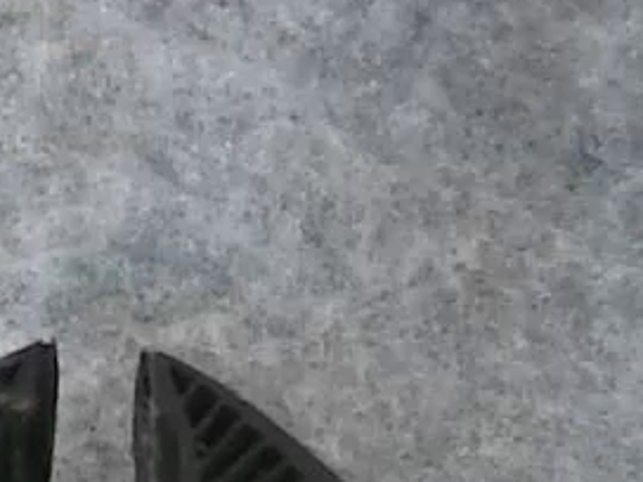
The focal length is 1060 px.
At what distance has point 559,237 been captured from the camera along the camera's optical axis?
173 millimetres

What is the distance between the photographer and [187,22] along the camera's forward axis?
16.5 cm

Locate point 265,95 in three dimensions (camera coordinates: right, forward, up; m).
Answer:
(-0.009, 0.166, 0.023)

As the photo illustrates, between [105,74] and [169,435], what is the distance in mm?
66

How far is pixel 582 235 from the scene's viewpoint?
173mm

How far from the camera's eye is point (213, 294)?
0.532 ft

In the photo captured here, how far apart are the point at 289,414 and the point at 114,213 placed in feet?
0.13

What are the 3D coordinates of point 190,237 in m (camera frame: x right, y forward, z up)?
(-0.020, 0.162, 0.001)

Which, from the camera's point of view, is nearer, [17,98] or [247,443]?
[247,443]

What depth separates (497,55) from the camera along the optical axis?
0.17m

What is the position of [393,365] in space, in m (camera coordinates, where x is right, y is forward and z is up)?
(0.011, 0.165, -0.019)

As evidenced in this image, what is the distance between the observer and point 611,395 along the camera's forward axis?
0.561 feet

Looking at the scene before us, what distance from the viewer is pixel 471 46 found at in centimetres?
17.4

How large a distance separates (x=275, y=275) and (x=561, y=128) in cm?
5.2

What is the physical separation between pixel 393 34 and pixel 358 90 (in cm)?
1.1

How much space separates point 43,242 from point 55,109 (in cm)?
2.1

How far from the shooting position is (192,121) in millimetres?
163

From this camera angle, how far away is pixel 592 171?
0.17 m

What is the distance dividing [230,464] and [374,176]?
6.5cm

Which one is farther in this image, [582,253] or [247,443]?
[582,253]
